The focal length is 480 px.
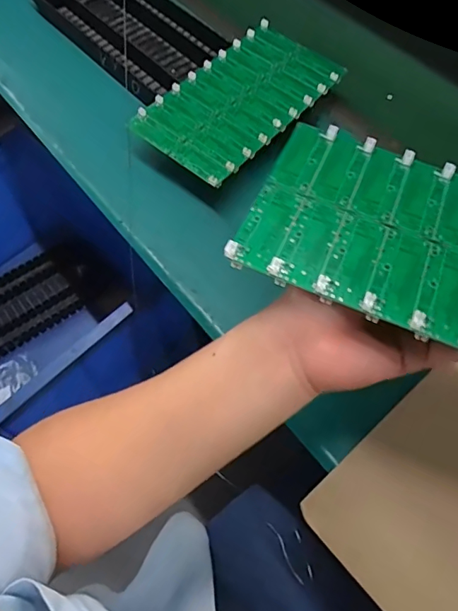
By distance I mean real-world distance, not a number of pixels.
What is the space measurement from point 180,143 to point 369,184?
0.270 meters

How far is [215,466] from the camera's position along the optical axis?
0.334 m

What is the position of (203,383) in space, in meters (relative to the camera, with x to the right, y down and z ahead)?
(-0.016, 0.050, 0.307)

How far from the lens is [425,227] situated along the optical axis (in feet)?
0.991

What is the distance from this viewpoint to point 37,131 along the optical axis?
56.5cm

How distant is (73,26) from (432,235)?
61.3cm

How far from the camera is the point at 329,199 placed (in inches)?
12.16

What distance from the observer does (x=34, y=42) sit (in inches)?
28.81

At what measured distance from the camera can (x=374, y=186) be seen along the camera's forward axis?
31.7 centimetres

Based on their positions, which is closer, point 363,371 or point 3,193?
point 363,371

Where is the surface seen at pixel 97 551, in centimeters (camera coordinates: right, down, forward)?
(-9.7, 18.0, 35.2)

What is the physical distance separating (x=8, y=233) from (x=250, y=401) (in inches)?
30.63

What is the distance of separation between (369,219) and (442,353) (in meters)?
0.095

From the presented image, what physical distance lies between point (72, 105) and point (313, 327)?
1.777ft

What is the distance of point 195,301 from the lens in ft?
1.548

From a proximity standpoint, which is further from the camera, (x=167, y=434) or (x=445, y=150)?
(x=445, y=150)

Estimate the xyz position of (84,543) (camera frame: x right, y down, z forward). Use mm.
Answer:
(-103, 169, 340)

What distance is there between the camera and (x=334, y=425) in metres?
0.412

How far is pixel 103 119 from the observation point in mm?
668

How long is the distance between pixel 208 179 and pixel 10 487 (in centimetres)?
34.2

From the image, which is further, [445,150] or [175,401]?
[445,150]

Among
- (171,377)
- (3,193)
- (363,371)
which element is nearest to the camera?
(363,371)

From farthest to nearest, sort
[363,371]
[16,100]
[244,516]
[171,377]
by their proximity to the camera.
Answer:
[16,100] → [244,516] → [171,377] → [363,371]
